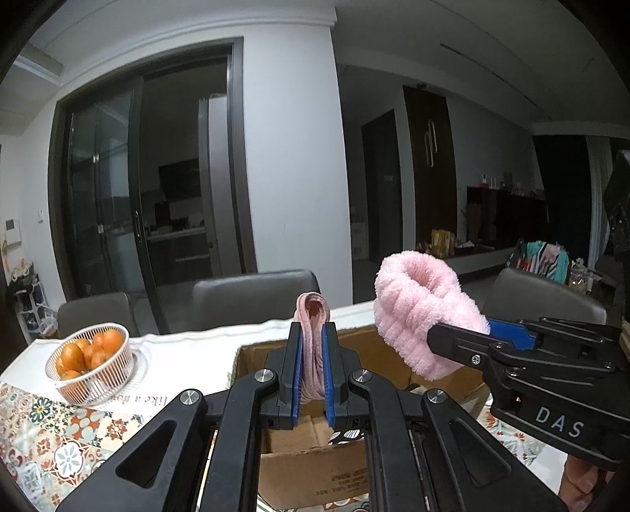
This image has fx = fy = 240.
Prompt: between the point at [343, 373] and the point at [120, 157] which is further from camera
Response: My answer is the point at [120, 157].

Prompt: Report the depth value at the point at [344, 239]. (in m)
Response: The depth is 1.5 m.

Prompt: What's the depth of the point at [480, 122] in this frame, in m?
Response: That's 2.3 m.

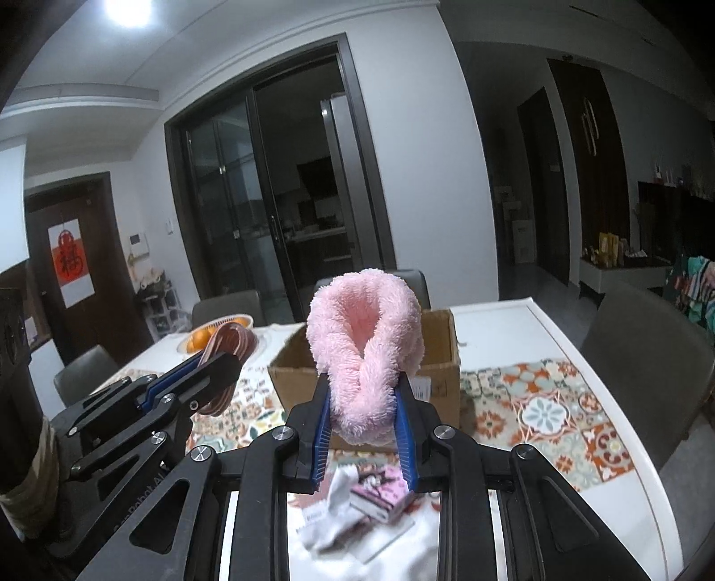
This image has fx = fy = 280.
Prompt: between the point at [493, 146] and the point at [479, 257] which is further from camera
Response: My answer is the point at [493, 146].

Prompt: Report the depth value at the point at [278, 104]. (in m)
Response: The depth is 1.7 m.

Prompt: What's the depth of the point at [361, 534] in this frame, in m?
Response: That's 0.2 m.

